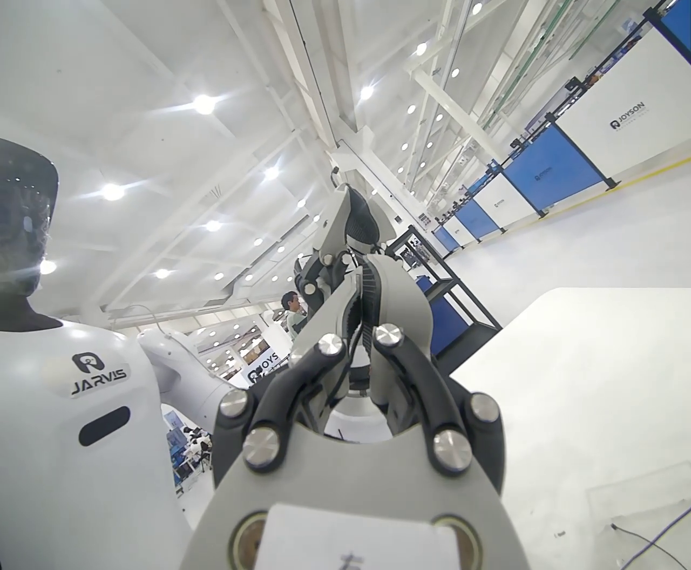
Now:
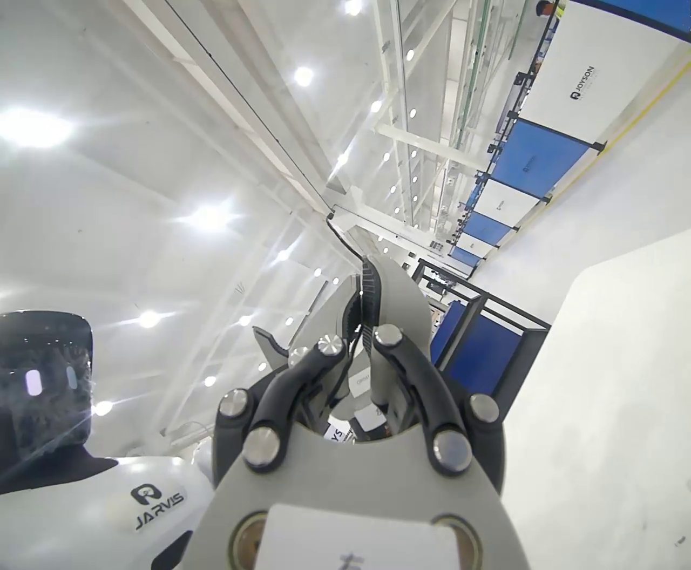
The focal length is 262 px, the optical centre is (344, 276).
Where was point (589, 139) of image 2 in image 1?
[606, 173]
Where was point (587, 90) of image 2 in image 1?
[627, 125]
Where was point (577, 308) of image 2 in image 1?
[533, 318]
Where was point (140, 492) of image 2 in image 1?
[82, 359]
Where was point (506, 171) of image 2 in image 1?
[519, 172]
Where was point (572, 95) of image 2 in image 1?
[612, 123]
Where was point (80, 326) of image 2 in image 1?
[46, 172]
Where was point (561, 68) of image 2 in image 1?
[614, 92]
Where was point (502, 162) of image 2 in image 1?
[519, 161]
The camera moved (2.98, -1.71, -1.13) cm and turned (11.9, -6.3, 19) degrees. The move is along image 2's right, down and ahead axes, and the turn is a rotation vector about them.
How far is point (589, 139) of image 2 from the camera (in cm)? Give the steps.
Match in image 1: (606, 173)
Lens distortion: too large to triangulate
Depth ≈ 286.7 cm
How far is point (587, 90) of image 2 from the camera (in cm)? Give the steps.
Match in image 1: (627, 125)
Lens distortion: too large to triangulate
Depth ≈ 239.2 cm
